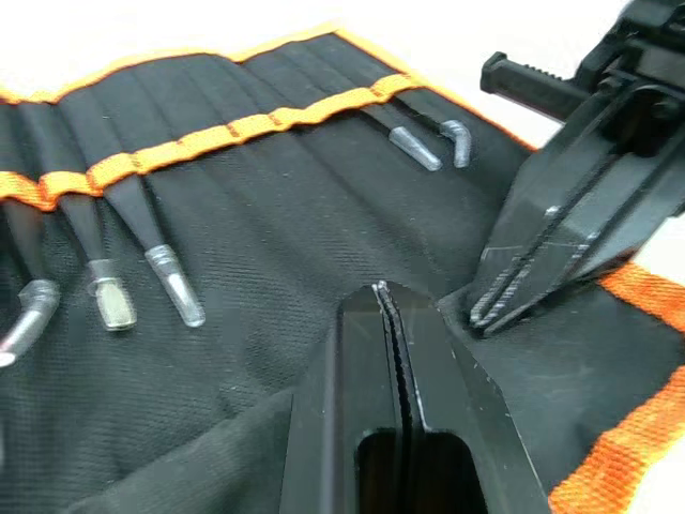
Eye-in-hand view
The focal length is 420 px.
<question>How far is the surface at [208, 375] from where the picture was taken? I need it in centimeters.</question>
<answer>9.3 cm</answer>
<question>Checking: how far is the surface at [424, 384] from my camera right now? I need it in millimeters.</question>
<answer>63 mm</answer>
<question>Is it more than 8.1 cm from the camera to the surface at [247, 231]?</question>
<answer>Yes</answer>
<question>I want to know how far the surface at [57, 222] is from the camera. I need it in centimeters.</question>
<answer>11.4 cm</answer>
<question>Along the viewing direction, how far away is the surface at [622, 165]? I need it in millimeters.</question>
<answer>100 mm</answer>
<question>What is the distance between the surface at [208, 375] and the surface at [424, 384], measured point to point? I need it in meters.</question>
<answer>0.052 m</answer>
